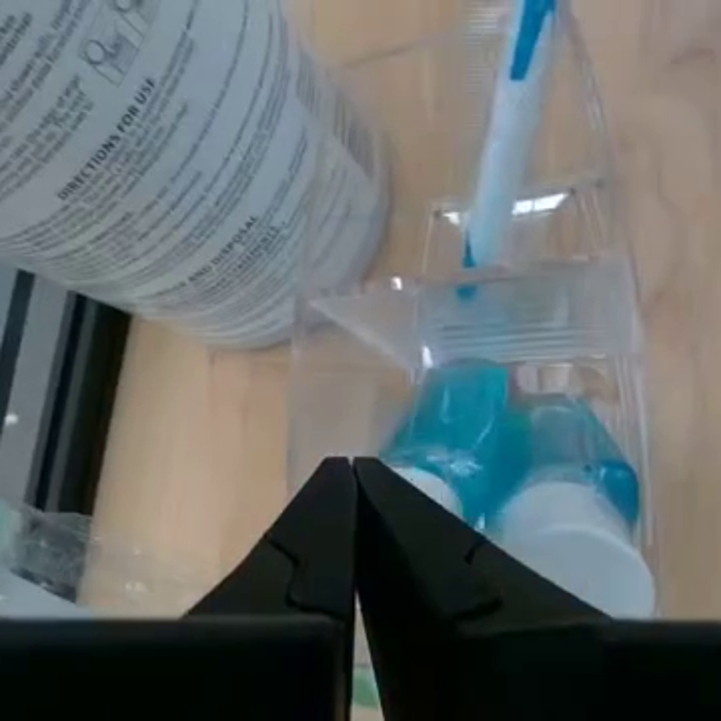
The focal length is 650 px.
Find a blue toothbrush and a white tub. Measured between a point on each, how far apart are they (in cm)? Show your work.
Blue toothbrush: pixel (515, 121), depth ≈ 13.7 cm
White tub: pixel (43, 139), depth ≈ 12.0 cm
Difference across the image ≈ 9.4 cm
Depth difference = 13.7 - 12.0 = 1.7 cm
Distance = √(difference across the image² + depth difference²) = √(9.4² + 1.7²) = 9.6 cm
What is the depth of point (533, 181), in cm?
20.7
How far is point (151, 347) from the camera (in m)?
0.269
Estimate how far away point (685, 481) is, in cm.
17.2
